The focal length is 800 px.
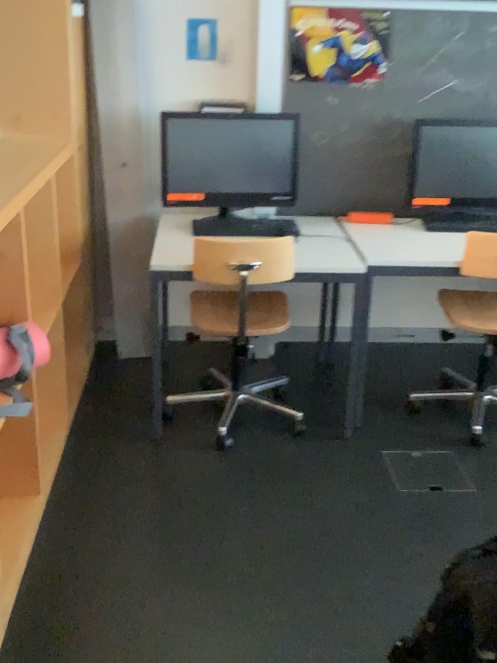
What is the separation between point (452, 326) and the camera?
3317mm

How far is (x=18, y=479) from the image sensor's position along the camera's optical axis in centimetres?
246

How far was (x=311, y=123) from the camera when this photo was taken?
3.57 meters

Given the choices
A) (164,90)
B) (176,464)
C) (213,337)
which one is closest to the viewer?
(176,464)

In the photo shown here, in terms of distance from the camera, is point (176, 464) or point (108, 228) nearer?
point (176, 464)

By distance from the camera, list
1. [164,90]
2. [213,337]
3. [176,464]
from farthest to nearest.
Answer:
[164,90], [213,337], [176,464]

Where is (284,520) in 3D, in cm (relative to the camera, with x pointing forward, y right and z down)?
(270, 12, 63)

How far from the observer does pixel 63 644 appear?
2128 millimetres

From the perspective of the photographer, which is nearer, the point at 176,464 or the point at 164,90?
the point at 176,464

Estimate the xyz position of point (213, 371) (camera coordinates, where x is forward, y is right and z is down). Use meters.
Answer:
(3.57, -0.16, 0.18)

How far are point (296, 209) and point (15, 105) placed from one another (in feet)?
4.27

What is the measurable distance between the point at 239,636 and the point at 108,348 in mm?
2149

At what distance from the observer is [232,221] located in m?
3.05

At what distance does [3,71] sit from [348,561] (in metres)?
2.27

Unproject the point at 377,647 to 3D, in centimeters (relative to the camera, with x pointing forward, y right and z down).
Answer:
(216, 35, 84)

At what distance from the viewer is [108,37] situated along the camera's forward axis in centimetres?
360

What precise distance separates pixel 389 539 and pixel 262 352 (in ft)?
5.05

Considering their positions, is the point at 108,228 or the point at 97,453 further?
the point at 108,228

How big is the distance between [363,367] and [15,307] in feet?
5.90

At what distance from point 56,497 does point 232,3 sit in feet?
7.50

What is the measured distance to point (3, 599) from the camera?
7.37 ft

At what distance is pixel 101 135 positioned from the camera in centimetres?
374

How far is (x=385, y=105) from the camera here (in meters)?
3.55
